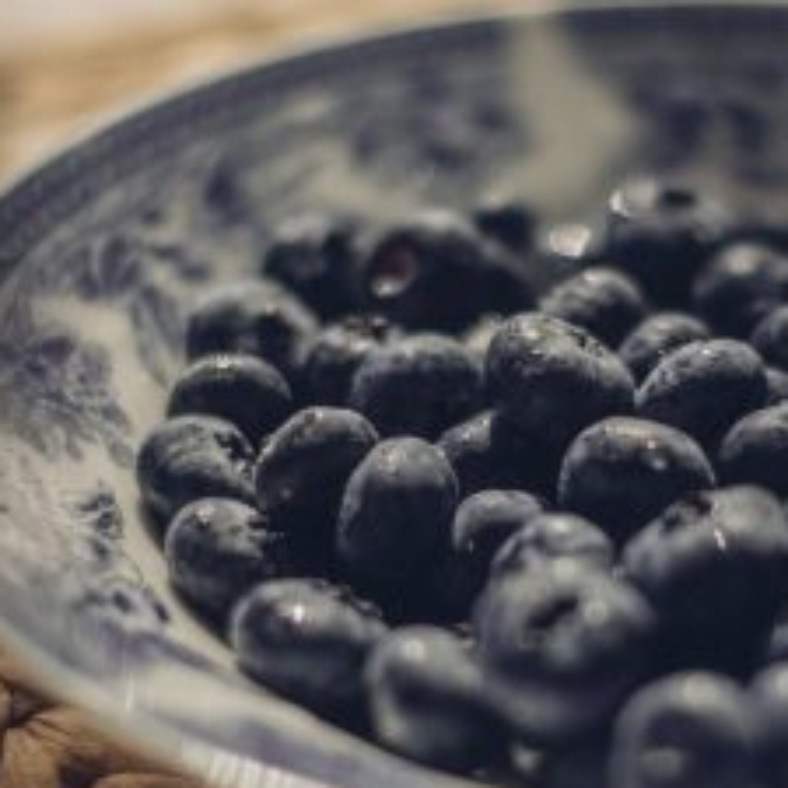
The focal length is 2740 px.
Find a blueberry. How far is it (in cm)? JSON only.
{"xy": [562, 649], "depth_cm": 23.1}
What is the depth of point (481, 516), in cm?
25.6
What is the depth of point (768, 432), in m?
0.257
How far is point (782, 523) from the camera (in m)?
0.244
